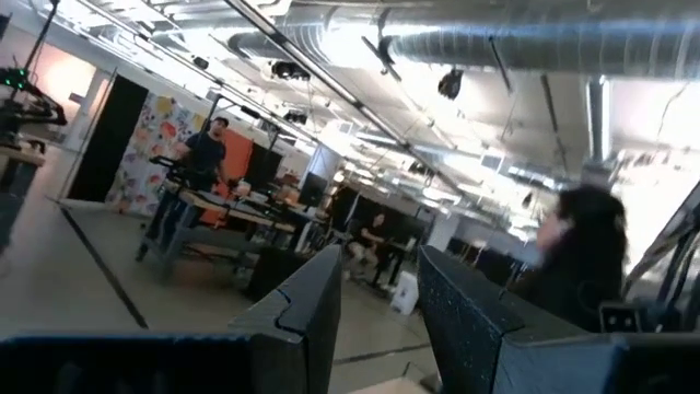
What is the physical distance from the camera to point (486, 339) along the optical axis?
0.065 metres

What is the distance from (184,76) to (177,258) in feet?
9.847

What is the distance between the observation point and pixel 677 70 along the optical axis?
204.3cm

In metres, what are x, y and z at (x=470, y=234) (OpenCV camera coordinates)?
(1.897, 0.556, 5.668)

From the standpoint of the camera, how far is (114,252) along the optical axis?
3601 millimetres

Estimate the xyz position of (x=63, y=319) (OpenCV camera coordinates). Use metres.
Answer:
(-1.823, 0.753, 2.216)

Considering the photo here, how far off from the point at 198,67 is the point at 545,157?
5.265 meters

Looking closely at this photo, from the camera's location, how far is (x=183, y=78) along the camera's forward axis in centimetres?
537.2

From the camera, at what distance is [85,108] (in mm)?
4543

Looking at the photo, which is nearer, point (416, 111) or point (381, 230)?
point (416, 111)

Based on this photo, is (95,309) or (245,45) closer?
(95,309)

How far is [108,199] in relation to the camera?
16.143 feet

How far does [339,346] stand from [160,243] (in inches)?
82.32

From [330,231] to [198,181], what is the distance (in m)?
2.511

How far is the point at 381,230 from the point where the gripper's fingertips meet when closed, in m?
5.712

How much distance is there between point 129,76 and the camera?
4.891 metres

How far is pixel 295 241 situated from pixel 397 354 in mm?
1925

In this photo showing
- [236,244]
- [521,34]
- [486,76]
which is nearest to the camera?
[521,34]

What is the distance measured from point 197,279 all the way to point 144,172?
2.315m

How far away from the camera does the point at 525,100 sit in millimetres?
3761

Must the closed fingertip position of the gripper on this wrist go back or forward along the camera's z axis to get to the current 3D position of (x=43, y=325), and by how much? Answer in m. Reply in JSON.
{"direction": "forward", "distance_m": 1.971}

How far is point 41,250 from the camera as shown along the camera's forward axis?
3004mm

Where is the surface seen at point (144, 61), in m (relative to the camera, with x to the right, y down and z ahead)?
(-3.012, -2.005, 5.098)

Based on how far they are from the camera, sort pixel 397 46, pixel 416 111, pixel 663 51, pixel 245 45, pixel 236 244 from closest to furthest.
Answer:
pixel 663 51 < pixel 397 46 < pixel 236 244 < pixel 245 45 < pixel 416 111

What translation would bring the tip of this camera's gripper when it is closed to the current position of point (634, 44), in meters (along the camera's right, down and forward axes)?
(1.646, -0.930, 1.943)

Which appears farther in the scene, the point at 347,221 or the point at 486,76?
the point at 347,221

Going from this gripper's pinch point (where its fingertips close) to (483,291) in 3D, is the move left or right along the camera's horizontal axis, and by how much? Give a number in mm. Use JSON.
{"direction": "right", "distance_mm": 18}
